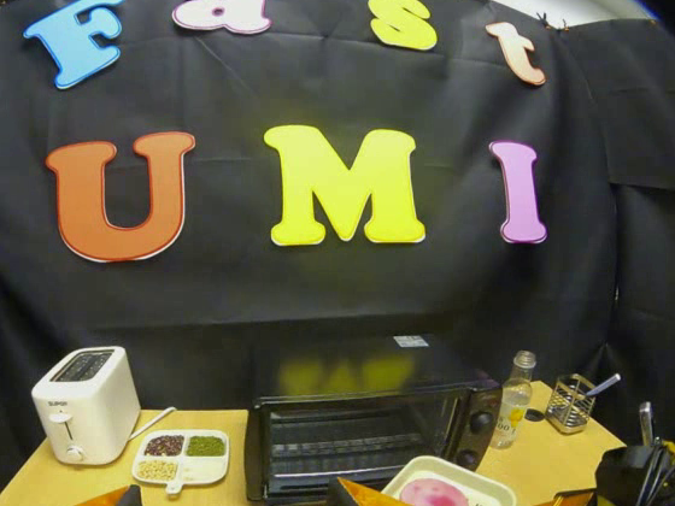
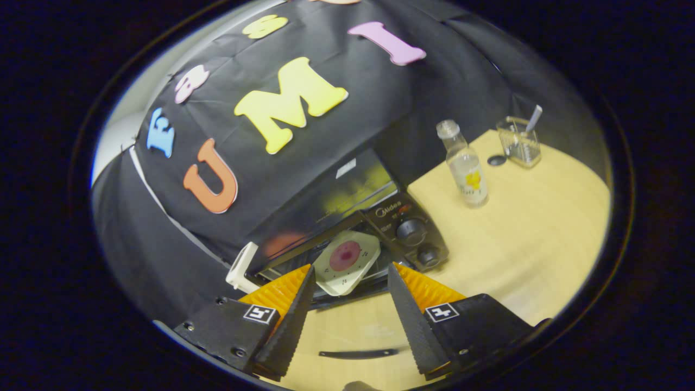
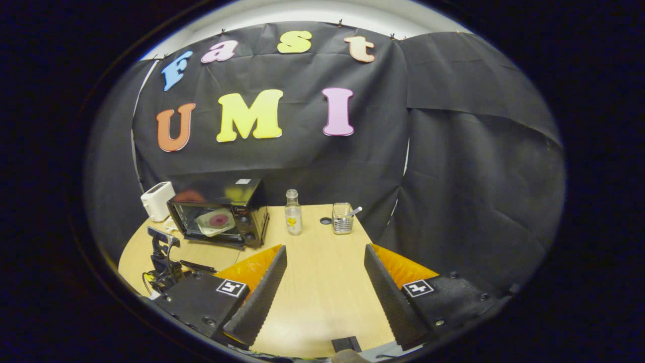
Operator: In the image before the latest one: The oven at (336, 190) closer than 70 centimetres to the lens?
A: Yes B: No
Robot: A
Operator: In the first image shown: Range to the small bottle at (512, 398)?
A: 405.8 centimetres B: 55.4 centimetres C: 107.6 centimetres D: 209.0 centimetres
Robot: B
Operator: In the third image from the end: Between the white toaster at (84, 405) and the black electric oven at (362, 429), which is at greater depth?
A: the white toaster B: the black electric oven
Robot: B
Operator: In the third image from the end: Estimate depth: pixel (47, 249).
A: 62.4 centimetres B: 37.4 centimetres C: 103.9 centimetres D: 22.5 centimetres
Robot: A
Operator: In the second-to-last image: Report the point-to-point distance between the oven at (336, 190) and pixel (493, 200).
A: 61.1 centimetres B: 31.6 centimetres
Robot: B
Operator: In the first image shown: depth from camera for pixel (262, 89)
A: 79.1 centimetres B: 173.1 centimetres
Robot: A
